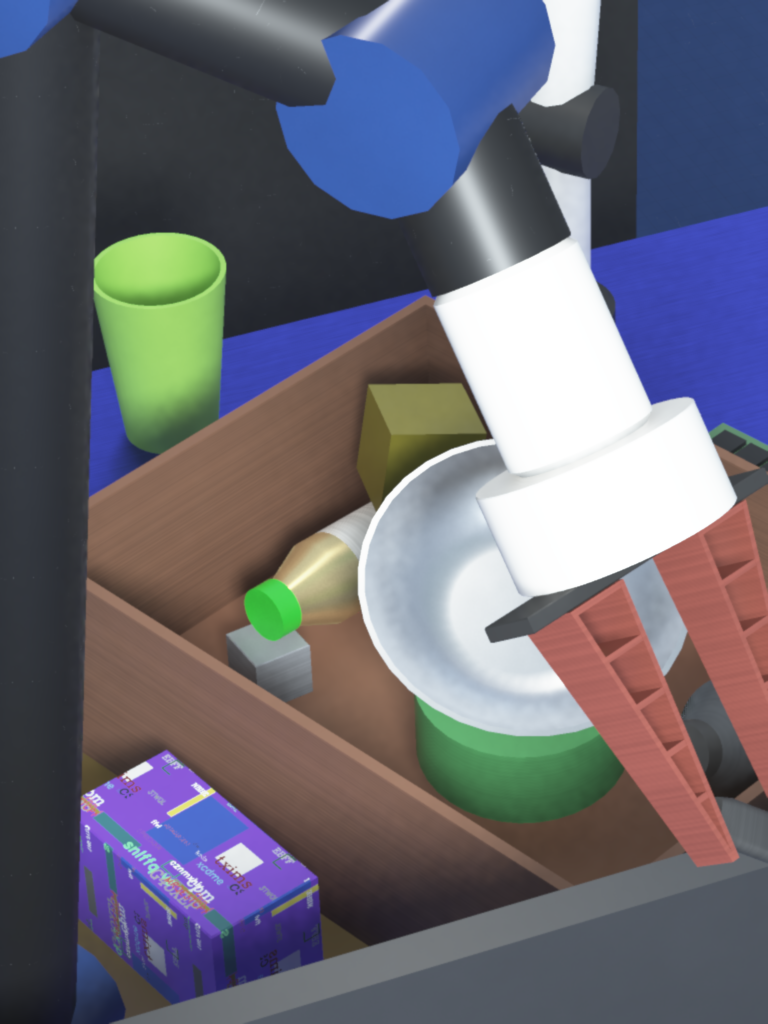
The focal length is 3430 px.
proximity winner the box @ 191,885 vs the cup @ 163,334 ... box
distance camera to the cube @ 411,431 (m) ... 1.8
deeper object, point 725,340 vs point 154,968 ... point 725,340
point 493,23 distance to camera (m) ... 1.1
farther item, point 689,248 vs point 317,836 ... point 689,248
estimated depth of point 598,278 (m) ... 2.1
